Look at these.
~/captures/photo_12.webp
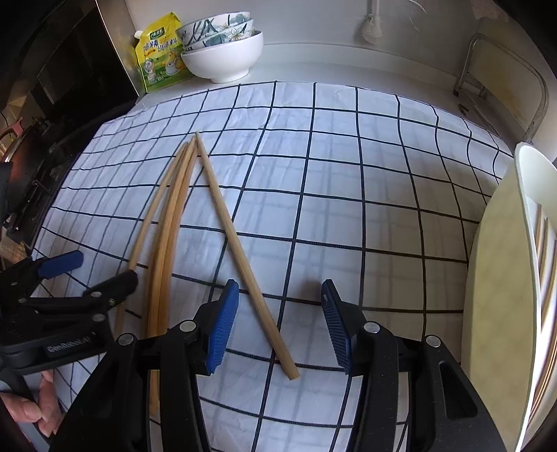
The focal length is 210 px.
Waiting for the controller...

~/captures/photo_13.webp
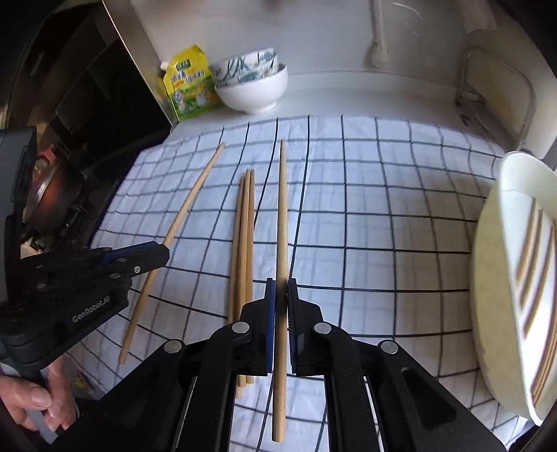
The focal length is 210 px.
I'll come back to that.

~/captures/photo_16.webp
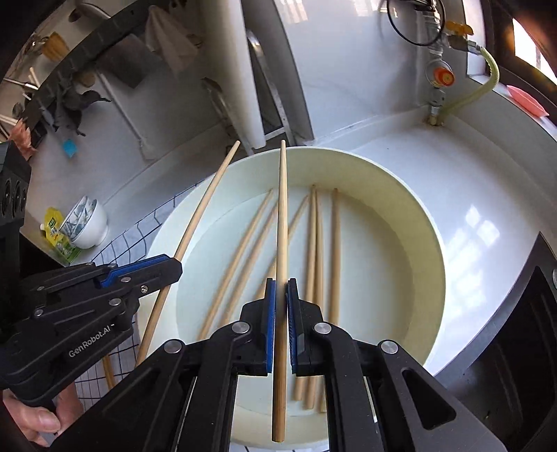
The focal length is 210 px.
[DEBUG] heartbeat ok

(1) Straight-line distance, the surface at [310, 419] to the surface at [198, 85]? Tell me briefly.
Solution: Around 59 centimetres.
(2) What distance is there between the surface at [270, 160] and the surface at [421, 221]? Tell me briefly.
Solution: 18 centimetres
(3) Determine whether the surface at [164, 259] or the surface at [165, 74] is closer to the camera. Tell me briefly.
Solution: The surface at [164, 259] is the nearer one.
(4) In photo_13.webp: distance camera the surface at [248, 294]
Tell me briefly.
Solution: Somewhere near 19 centimetres.
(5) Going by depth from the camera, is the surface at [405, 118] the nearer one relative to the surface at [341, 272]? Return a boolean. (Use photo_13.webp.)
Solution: false
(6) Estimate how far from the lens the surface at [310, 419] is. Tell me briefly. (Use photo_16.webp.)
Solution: It's 13 centimetres away.
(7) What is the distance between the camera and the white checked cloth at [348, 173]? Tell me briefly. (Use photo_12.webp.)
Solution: It's 16 centimetres away.
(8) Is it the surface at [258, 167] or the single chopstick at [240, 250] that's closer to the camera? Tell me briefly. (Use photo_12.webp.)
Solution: The single chopstick at [240, 250] is nearer.
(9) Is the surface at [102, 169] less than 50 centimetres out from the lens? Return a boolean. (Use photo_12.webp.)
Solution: true
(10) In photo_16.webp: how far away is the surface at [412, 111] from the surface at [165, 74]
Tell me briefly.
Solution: roughly 52 centimetres
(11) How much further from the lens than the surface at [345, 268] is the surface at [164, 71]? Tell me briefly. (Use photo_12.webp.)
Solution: The gap is 17 centimetres.
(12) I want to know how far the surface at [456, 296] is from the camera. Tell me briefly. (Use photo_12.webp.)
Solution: I'd estimate 11 centimetres.
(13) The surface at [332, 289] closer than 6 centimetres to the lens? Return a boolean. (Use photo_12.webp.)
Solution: false
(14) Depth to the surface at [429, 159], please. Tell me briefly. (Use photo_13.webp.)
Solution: Around 22 centimetres.
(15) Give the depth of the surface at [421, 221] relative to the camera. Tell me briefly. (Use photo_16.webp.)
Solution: Around 15 centimetres.
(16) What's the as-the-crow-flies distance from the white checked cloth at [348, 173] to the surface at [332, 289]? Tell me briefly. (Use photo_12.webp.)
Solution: 10 centimetres
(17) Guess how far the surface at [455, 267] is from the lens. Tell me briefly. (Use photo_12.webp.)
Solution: Its depth is about 12 centimetres.
